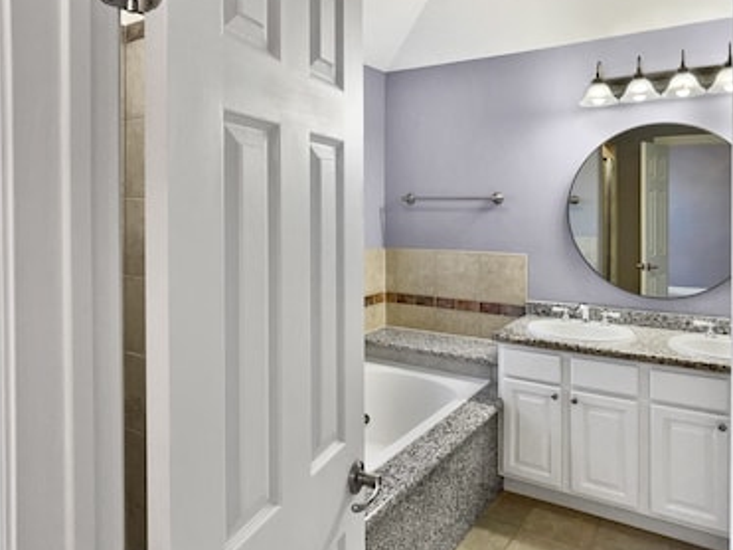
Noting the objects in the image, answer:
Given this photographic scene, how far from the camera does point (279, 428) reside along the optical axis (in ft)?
2.98

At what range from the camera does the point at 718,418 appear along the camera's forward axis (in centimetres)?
224

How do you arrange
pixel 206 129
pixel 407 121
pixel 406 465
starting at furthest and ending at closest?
pixel 407 121, pixel 406 465, pixel 206 129

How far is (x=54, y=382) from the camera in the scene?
0.62 meters

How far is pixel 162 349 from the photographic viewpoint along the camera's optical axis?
683 millimetres

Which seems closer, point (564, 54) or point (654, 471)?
point (654, 471)

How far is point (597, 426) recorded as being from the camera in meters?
2.52

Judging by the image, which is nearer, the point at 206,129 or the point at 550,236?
the point at 206,129

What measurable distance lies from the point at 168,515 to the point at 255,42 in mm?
674

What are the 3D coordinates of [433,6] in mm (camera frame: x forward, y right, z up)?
(3078, 363, 1444)

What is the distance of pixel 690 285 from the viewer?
2818 mm

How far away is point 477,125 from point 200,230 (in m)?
2.93

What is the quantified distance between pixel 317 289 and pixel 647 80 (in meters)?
2.54

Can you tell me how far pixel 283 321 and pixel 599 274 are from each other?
2.55m

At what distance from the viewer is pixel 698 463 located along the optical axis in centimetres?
229

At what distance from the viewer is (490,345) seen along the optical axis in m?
3.26

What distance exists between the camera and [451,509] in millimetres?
2357

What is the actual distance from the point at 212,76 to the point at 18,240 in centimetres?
32

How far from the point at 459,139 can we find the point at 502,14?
0.73 meters

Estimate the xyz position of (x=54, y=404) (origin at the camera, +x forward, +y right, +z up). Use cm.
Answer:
(62, -34, -14)

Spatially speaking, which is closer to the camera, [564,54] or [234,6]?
[234,6]

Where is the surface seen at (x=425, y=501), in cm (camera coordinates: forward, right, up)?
(213, 23, -86)

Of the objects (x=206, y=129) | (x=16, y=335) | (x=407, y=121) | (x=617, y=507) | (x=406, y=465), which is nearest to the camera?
(x=16, y=335)
